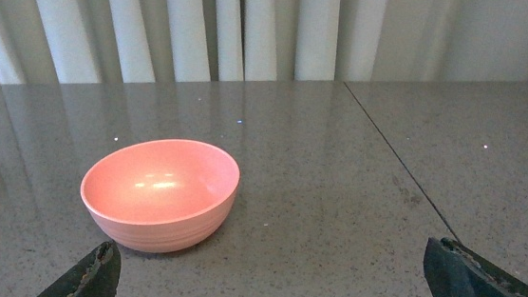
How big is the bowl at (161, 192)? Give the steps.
Physical span ≈ 12.8 cm
Opposite edges: (81, 196), (235, 196)
Apparent span = 235 − 81 = 154 px
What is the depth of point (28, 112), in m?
0.61
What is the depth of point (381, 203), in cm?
38.6
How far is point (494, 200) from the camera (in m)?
0.39
